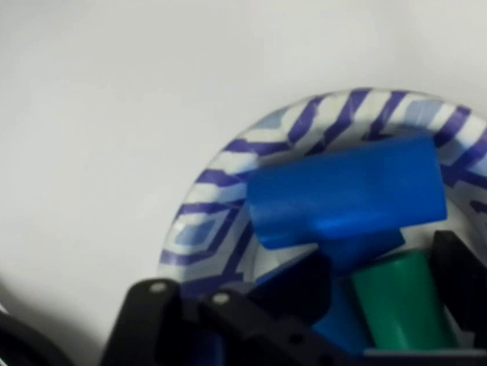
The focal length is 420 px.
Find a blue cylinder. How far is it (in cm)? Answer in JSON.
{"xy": [362, 189], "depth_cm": 13.2}
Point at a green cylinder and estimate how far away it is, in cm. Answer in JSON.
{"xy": [393, 284], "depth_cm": 14.3}
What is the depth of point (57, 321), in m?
0.199
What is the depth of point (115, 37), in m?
0.187
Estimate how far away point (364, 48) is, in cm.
17.1
